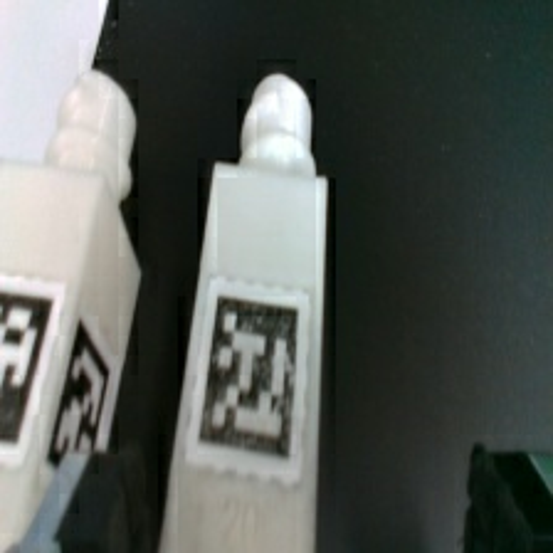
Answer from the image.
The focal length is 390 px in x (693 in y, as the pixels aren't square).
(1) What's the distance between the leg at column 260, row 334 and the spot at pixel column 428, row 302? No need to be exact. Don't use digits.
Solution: Six centimetres
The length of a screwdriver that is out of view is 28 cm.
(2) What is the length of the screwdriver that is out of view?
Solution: The screwdriver is 28 cm long.
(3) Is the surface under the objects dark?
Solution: Yes, it is dark.
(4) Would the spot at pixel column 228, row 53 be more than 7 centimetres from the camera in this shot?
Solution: Yes
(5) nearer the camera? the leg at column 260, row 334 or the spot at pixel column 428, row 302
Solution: The leg at column 260, row 334
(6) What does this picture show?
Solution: Two white, square-sided pieces with rounded, ridged ends and black-and-white marker stickers lie on a dark surface.
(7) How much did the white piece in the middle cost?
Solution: The photo can't tell me its price.
